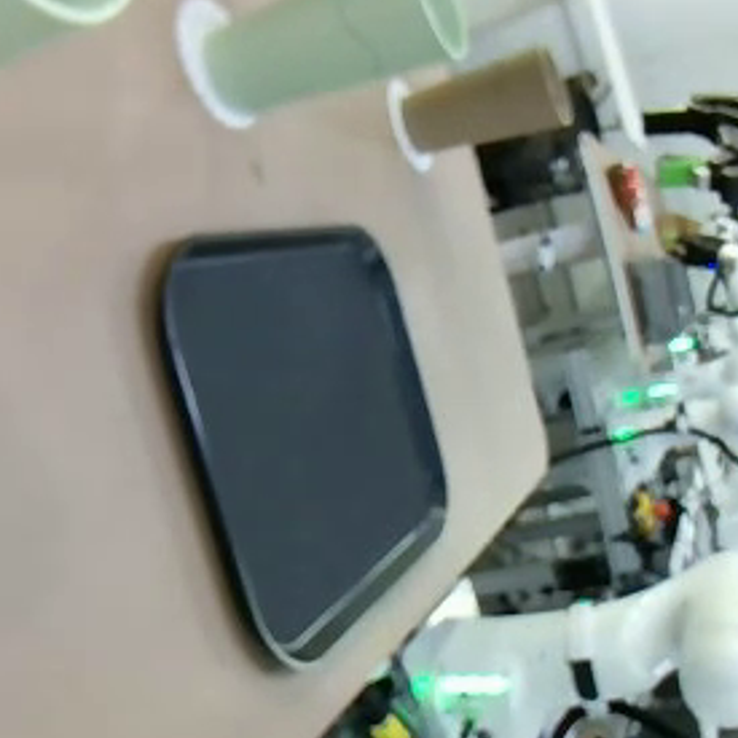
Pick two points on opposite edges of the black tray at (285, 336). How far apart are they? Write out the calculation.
True span ≈ 26.0 cm
Edges: (254, 234), (362, 610)
Span in the image = sqrt((362 - 254)^2 + (610 - 234)^2) = 391 px
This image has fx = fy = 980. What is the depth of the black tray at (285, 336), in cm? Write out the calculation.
Distance = focal length * true span / span in the image = 980 * 26.0 / 391 = 65.2 cm
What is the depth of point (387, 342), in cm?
79.3
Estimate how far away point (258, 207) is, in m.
0.641
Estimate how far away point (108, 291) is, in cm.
47.9
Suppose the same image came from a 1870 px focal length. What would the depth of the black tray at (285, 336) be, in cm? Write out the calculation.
Distance = focal length * true span / span in the image = 1870 * 26.0 / 391 = 124.3 cm
